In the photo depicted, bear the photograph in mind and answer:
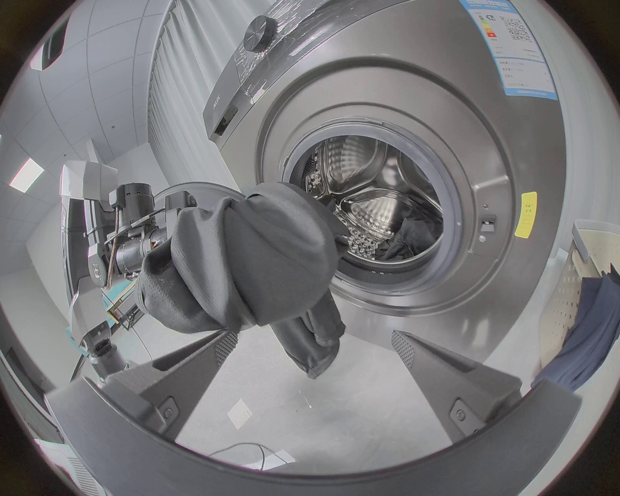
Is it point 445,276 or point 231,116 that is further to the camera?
point 231,116

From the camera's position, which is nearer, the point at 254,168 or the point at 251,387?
the point at 254,168

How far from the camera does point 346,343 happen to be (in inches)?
21.91

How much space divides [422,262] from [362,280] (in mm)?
132

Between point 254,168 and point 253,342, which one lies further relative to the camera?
point 253,342

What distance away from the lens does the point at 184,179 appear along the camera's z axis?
6.677 feet

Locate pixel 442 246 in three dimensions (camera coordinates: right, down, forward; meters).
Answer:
(0.180, -0.002, 0.191)

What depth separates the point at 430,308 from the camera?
0.877ft

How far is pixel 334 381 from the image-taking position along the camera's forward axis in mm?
452

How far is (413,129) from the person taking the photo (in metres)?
0.137

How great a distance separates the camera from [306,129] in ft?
0.705

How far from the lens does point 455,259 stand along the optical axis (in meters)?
0.188

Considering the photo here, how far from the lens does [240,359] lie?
25.72 inches

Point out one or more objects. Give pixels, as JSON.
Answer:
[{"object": "hanging cloth", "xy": [258, 259]}]

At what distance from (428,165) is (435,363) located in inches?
7.17

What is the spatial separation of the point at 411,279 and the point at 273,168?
329 millimetres

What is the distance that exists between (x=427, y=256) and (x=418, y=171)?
0.813 ft

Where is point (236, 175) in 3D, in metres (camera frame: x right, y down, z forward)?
(-0.187, -0.183, 0.383)
